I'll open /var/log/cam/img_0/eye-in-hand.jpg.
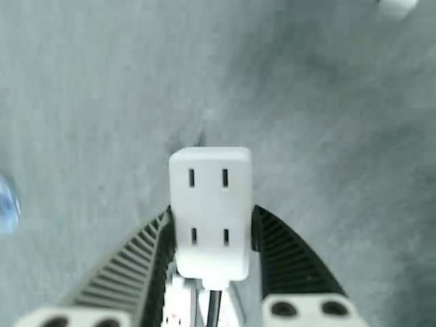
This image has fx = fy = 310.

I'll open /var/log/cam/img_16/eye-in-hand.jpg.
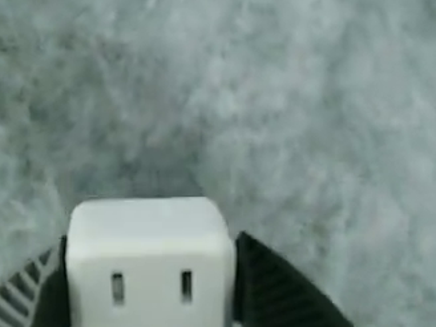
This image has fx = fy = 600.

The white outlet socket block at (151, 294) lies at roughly 11 cm from the camera.
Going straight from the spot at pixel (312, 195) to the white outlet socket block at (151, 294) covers 5 cm.
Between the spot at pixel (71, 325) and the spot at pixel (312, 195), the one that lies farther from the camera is the spot at pixel (312, 195).
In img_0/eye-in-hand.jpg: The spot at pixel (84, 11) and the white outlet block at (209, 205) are 24 cm apart.
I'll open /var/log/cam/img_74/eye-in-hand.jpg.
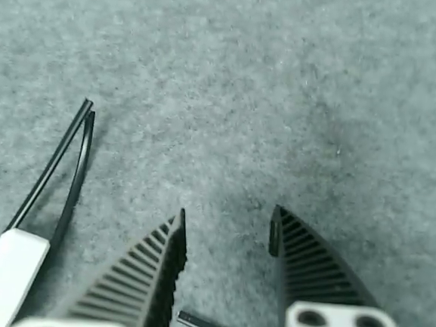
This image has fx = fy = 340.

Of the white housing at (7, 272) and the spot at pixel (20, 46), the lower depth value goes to the white housing at (7, 272).
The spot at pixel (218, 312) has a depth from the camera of 16 cm.
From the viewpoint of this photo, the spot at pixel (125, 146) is 18 cm away.
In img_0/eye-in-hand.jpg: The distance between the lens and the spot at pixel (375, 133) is 23 cm.
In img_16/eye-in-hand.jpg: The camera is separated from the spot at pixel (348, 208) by 14 cm.
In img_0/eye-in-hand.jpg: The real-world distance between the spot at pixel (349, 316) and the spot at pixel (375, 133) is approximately 19 cm.
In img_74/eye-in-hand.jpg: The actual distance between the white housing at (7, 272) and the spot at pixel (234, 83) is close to 14 cm.
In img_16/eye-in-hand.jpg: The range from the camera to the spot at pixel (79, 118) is 12 cm.
